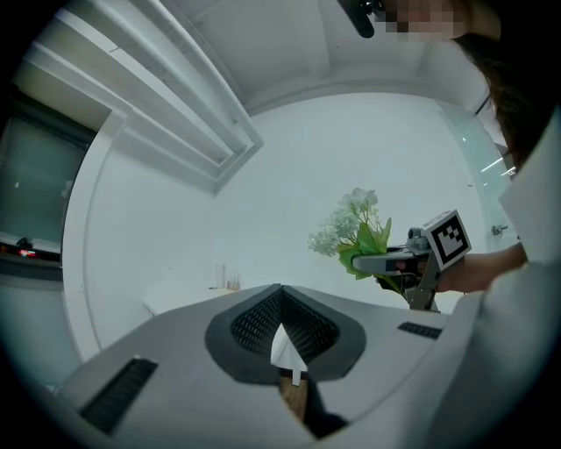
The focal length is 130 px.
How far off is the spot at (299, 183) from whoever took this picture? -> Approx. 933 mm
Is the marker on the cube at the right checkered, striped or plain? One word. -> Checkered
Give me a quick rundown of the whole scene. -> A fisheye view of a white room, with a dark gripper in the foreground over a pale surface. On the right, a person's arm is by a second gripper device that's at a bunch of pale flowers with green leaves. A dark window-like panel is on the left, and part of a person shows at the upper right.
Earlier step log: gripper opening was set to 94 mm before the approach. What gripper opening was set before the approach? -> 94 mm
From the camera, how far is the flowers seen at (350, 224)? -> Approx. 205 mm
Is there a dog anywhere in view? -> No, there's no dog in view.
